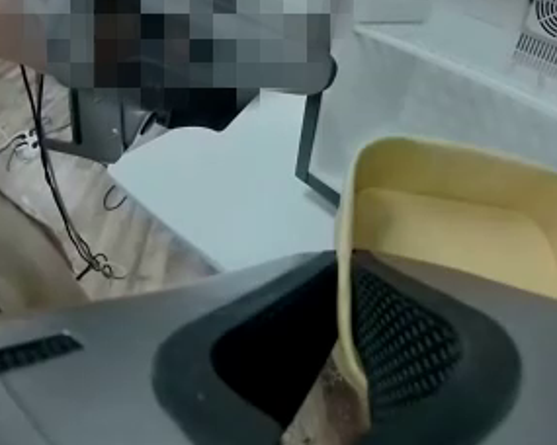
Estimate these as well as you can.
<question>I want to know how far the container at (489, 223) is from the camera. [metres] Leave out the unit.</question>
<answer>0.149</answer>
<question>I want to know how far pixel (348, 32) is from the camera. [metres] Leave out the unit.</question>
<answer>0.223</answer>
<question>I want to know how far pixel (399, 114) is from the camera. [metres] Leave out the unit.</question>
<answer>0.241</answer>
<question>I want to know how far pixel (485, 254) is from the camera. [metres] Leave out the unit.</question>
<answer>0.147</answer>
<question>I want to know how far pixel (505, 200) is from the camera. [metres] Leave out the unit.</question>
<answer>0.146</answer>
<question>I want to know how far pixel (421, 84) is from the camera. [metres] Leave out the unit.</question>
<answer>0.209</answer>
